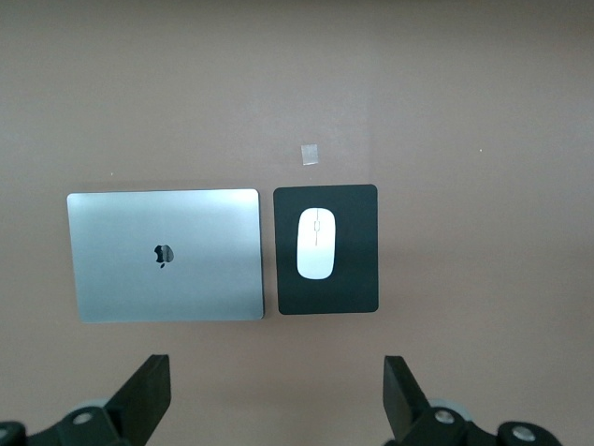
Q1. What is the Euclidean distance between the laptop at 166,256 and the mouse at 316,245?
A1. ~23.9 centimetres

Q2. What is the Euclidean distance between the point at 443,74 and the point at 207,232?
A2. ~43.7 centimetres

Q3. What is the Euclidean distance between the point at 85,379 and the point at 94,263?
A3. ~20.7 centimetres

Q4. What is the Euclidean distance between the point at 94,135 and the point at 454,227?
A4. ~58.6 centimetres

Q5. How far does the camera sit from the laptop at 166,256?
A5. ~57.8 centimetres

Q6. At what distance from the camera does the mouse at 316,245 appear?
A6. ~57.9 centimetres

